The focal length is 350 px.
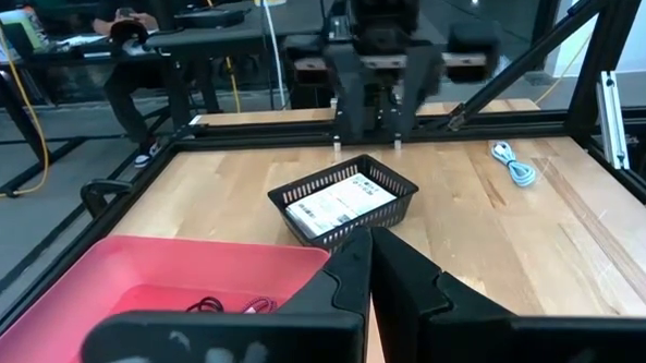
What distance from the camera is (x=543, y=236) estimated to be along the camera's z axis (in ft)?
1.348

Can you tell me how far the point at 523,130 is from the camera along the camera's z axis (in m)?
0.602

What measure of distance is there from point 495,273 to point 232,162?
448mm

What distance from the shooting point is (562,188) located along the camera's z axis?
482 mm

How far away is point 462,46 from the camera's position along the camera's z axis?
286 mm

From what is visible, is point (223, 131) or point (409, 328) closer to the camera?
point (409, 328)

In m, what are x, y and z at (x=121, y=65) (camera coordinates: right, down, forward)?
(-1.198, -0.686, 2.113)

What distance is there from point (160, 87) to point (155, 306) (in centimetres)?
220.1

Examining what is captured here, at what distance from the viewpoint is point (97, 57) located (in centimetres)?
173.2

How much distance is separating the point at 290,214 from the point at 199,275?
12.1 cm

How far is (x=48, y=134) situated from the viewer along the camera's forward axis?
2.970 m

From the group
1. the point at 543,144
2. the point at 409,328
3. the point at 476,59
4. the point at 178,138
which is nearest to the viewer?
the point at 409,328

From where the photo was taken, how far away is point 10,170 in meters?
2.481

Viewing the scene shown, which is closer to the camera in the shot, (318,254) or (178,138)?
(318,254)

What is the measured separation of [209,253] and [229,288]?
0.156 ft

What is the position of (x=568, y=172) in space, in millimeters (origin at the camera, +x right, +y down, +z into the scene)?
(364, -13, 511)

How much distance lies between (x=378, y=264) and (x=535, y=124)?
0.645 m

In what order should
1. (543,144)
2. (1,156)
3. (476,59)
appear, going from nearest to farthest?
(476,59) < (543,144) < (1,156)

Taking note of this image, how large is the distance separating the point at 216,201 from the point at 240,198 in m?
0.037

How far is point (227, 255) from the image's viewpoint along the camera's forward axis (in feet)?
1.176

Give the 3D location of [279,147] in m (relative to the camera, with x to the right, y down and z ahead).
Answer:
(-0.081, -0.062, 0.657)

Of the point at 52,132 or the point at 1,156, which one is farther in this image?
the point at 52,132

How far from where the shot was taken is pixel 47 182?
2.296 meters
